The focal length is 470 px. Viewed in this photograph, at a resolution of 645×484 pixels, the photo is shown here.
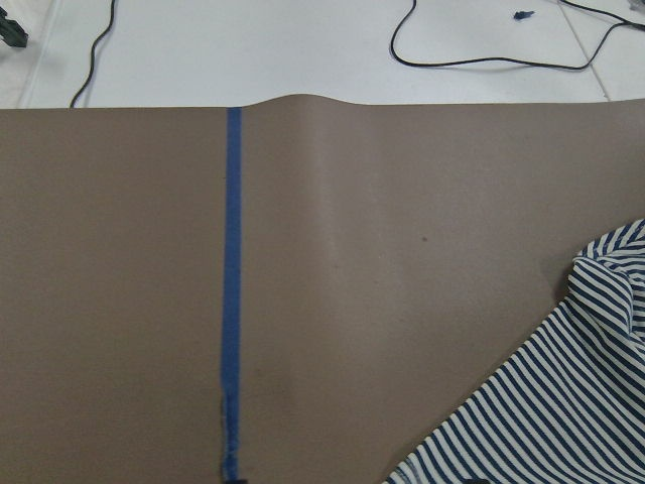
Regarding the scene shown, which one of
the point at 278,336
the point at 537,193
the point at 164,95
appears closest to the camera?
the point at 278,336

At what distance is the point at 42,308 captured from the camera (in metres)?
0.26

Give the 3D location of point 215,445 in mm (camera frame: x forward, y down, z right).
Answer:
(235, 100, -54)

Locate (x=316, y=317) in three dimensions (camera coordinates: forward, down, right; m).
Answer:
(0.271, 0.042, -0.004)

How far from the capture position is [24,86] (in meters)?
0.47

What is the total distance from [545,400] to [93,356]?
248 millimetres

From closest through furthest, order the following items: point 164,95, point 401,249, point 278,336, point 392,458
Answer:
point 392,458
point 278,336
point 401,249
point 164,95

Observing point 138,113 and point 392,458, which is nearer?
point 392,458

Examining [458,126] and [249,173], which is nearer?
[249,173]

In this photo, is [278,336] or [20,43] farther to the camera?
[20,43]

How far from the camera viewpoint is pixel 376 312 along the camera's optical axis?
0.28m

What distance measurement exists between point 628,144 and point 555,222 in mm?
103

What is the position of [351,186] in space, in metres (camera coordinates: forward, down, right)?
(0.317, -0.040, 0.019)

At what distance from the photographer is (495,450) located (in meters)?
0.24

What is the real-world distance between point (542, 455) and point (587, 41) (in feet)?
1.76

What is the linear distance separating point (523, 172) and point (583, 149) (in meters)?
0.06

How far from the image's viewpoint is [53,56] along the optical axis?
1.619 ft

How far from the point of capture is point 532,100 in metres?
0.52

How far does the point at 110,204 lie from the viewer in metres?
0.30

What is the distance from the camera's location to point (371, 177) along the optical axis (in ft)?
1.05

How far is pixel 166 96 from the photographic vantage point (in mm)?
480

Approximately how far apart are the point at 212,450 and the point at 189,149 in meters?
0.19

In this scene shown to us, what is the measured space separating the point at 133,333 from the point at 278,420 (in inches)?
3.68
